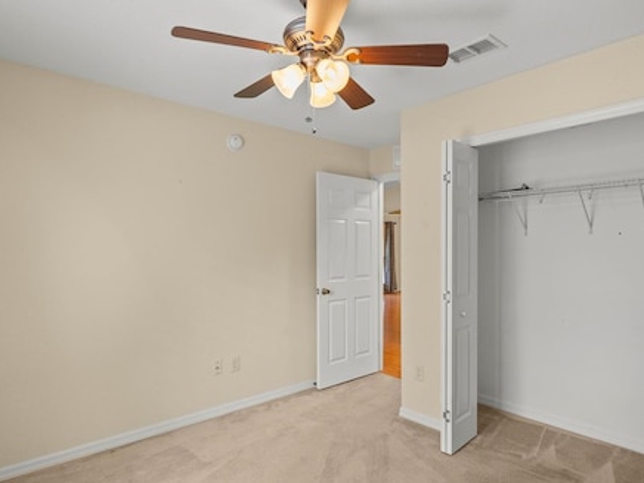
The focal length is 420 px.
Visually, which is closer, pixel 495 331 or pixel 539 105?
pixel 539 105

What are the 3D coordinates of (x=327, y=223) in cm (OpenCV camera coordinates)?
(6, -17, 424)

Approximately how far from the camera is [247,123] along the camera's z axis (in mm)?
3837

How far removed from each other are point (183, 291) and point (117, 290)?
0.49 m

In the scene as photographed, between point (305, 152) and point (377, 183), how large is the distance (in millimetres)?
970

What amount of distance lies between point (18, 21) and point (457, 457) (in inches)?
141

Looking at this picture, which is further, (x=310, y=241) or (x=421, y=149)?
(x=310, y=241)

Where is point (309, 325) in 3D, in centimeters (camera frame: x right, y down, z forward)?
(-12, 85, 425)

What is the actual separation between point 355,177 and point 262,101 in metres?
1.50

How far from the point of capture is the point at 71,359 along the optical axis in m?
2.93

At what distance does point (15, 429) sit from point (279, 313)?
2063 millimetres

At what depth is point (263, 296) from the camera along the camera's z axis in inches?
155

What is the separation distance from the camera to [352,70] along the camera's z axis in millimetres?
2776

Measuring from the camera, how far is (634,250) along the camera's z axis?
281cm

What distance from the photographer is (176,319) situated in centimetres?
341

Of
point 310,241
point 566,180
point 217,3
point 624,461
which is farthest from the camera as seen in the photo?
point 310,241

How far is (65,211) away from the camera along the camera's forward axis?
2933 mm

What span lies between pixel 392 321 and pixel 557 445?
484cm

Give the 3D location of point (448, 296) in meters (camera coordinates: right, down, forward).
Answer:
(0.86, 0.37, 2.79)

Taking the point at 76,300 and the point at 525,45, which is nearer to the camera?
the point at 525,45

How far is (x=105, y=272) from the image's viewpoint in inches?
121

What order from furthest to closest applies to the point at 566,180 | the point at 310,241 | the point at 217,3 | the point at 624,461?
1. the point at 310,241
2. the point at 566,180
3. the point at 624,461
4. the point at 217,3

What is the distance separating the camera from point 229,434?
10.5 ft
